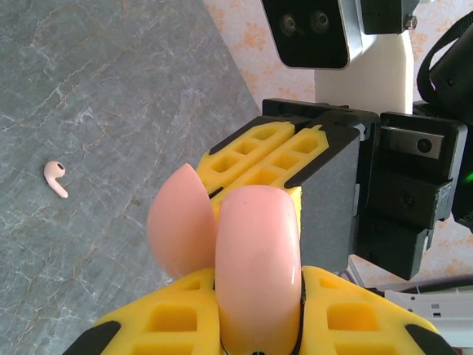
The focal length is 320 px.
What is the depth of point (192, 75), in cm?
48.6
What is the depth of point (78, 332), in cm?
25.6
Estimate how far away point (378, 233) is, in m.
0.141
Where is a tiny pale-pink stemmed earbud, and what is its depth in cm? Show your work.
Pixel: (55, 170)
Edge pixels: (53, 160), (57, 194)
Apparent size = √((57 − 53)² + (194 − 160)²) = 34 px
Actual size ≈ 2.9 cm
Depth = focal length × actual size / apparent size = 320 × 2.9 / 34 = 27.3 cm
